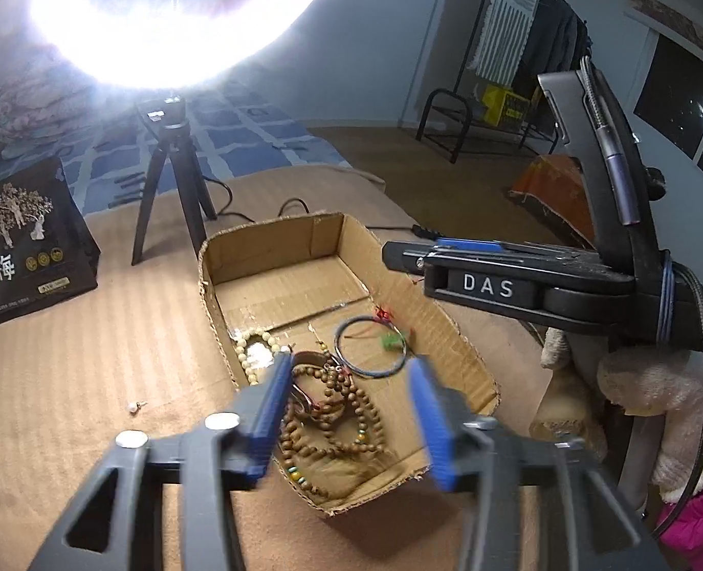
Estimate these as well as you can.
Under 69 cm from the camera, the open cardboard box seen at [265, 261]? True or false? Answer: True.
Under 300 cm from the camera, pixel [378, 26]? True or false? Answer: True.
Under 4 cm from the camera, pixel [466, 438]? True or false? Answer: False.
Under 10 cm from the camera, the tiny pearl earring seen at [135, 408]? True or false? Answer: False.
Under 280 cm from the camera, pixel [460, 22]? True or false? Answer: True.
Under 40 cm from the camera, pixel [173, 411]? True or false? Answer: True.
